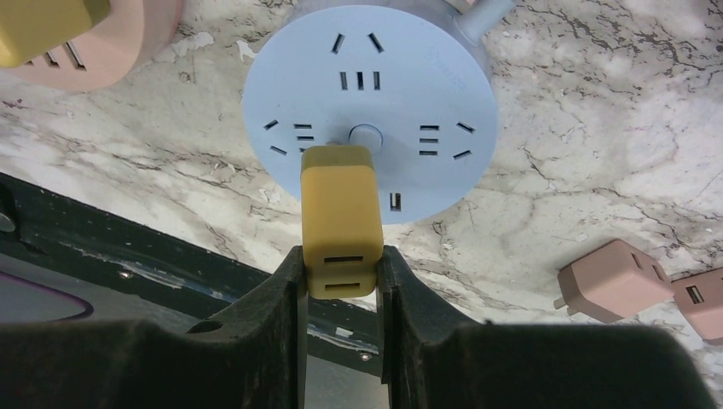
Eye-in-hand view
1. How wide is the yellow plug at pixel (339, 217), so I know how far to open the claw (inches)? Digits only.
1.0
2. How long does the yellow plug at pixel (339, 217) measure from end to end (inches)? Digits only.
2.2
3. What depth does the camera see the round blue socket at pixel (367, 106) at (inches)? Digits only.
5.8
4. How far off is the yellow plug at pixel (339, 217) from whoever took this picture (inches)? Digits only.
4.7
